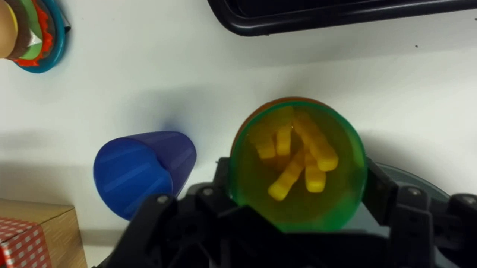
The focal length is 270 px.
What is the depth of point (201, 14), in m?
0.262
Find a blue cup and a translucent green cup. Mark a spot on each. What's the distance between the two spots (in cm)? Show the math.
Blue cup: pixel (144, 161), depth ≈ 30.5 cm
Translucent green cup: pixel (308, 211), depth ≈ 17.3 cm
Gap across the image ≈ 15.0 cm
Depth gap = 30.5 - 17.3 = 13.2 cm
Straight-line distance = √(gap across the image² + depth gap²) = √(15.0² + 13.2²) = 20.0 cm
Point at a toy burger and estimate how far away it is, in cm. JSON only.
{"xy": [32, 23], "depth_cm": 27.8}
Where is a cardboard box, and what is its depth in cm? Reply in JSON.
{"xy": [40, 236], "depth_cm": 31.3}
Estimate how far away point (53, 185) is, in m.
0.376
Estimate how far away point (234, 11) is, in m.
0.233
